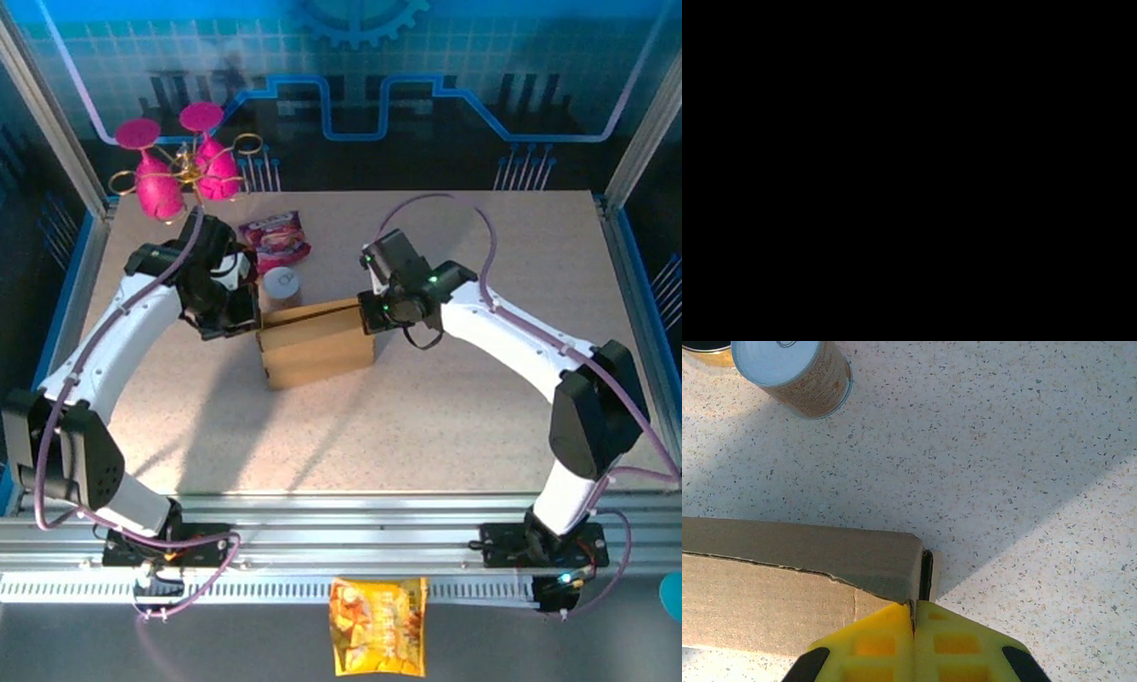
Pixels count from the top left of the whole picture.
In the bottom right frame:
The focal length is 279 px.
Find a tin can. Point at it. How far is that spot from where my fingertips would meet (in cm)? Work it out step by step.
Where the fingertips would meet: at (914, 617), depth ≈ 9.3 cm
Tin can: at (796, 373), depth ≈ 20.5 cm
Ahead = object depth − fingertip depth = 20.5 − 9.3 = 11.2 cm
Right of the fingertips ≈ -8.6 cm
Down from the fingertips ≈ -14.0 cm
Total distance = √(ahead² + right² + down²) = √(11.2² + (-8.6)² + (-14.0)²) = 19.9 cm
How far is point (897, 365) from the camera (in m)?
0.257
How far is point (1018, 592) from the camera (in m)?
0.222
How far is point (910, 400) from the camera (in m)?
0.252
